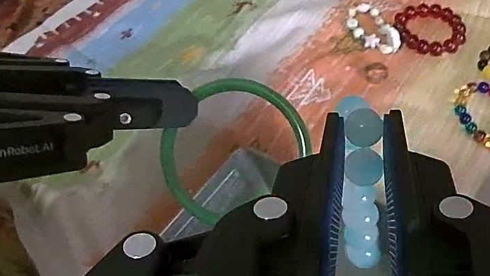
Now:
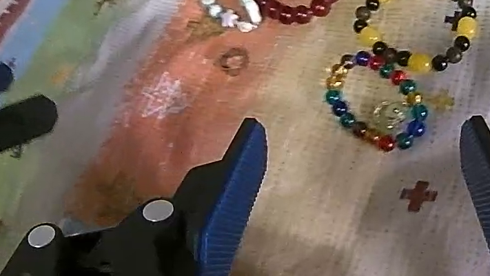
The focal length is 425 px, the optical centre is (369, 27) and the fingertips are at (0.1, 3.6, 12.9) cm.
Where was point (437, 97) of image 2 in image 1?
out of view
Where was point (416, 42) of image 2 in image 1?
out of view
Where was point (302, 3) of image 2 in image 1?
[436, 40]
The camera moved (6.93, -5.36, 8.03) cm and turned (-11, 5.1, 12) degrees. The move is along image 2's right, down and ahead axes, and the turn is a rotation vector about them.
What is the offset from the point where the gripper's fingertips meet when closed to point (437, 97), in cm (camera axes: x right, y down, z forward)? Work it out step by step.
In image 1: out of view, so can't triangulate
Depth by eye ≈ 24.3 cm
Right of the camera = (x − centre x) × depth / focal length = (437 − 369) × 24.3 / 425 = 3.9 cm
Down from the camera = (y − centre y) × depth / focal length = (97 − 27) × 24.3 / 425 = 4.0 cm
Offset = (right, down, depth) − fingertips = (3.9, 4.0, 24.3) − (0.1, 3.6, 12.9) = (3.8, 0.4, 11.4) cm
Is that point where the fingertips would close? no
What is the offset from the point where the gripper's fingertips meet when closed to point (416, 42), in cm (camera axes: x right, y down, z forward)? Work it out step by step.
In image 1: out of view, so can't triangulate
Depth by eye ≈ 26.9 cm
Right of the camera = (x − centre x) × depth / focal length = (416 − 369) × 26.9 / 425 = 3.0 cm
Down from the camera = (y − centre y) × depth / focal length = (42 − 27) × 26.9 / 425 = 0.9 cm
Offset = (right, down, depth) − fingertips = (3.0, 0.9, 26.9) − (0.1, 3.6, 12.9) = (2.9, -2.7, 14.0) cm
Is that point where the fingertips would close? no
